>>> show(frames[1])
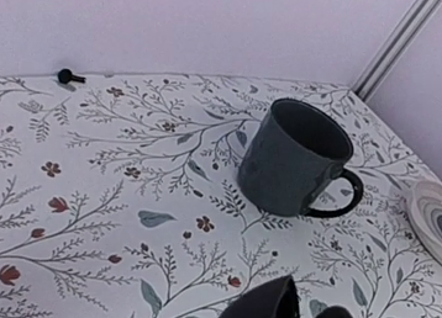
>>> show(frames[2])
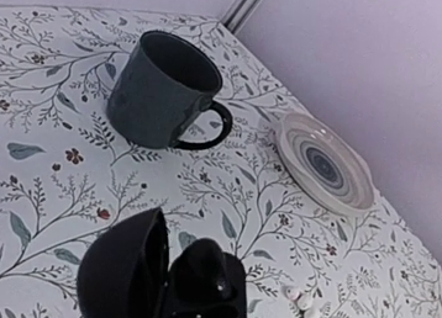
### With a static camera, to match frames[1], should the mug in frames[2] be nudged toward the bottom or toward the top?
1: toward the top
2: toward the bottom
2

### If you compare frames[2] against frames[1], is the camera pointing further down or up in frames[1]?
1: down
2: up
2

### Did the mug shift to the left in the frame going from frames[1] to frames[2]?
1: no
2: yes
2

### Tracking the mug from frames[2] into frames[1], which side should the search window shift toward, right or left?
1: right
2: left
1

